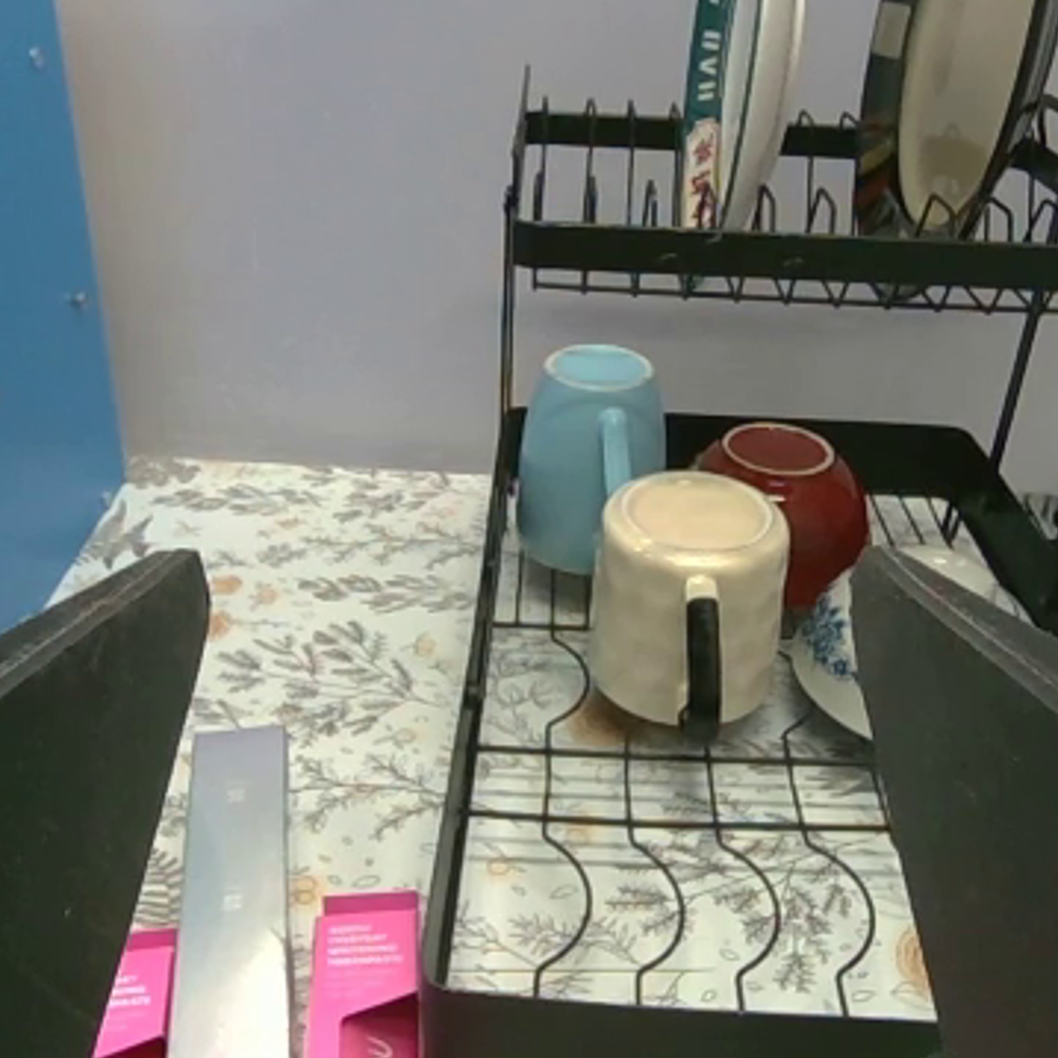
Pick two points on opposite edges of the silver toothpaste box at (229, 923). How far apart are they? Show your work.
Actual size: about 3.6 cm
Edge pixels: (181, 923), (287, 923)
Size in the image = 287 - 181 = 106 px
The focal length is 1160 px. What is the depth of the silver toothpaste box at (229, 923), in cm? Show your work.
Distance from the camera = focal length * actual size / size in the image = 1160 * 3.6 / 106 = 39.4 cm
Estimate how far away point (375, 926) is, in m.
0.410
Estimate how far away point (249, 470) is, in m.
0.760
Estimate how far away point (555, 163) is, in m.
0.661
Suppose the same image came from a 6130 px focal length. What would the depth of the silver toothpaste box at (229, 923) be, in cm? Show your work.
Distance from the camera = focal length * actual size / size in the image = 6130 * 3.6 / 106 = 208.2 cm
